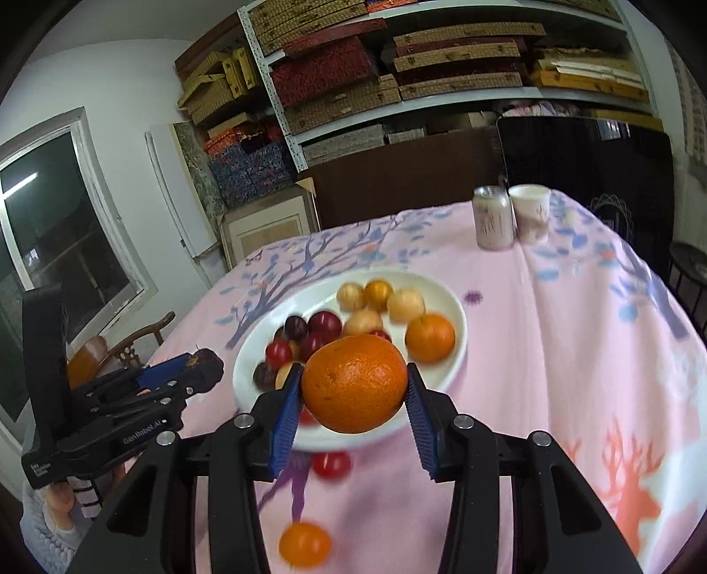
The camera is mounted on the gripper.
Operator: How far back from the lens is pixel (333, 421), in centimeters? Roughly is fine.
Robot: about 10 cm
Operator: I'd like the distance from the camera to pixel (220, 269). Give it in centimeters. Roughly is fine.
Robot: about 151 cm
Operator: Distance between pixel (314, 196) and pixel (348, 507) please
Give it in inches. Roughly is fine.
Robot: about 48 in
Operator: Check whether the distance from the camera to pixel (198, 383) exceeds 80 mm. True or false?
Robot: true
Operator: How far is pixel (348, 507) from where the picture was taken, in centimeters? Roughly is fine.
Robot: about 16 cm
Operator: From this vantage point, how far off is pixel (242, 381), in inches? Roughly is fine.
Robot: about 11 in
